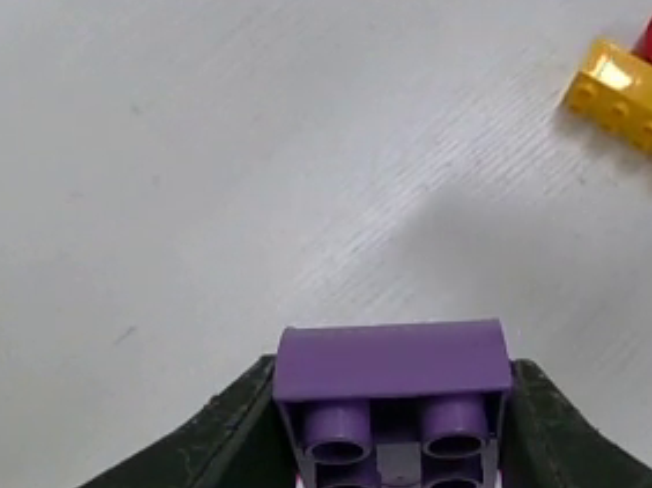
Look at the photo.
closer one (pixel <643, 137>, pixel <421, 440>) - pixel <421, 440>
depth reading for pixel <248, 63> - 0.410 m
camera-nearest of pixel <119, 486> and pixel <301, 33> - pixel <119, 486>
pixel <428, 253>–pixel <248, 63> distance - 0.116 m
